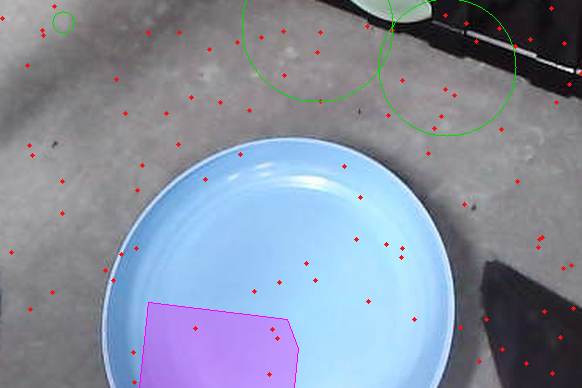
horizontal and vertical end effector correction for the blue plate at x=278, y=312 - 21 millimeters to the right / 174 millimeters down
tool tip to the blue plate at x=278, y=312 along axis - 226 millimeters
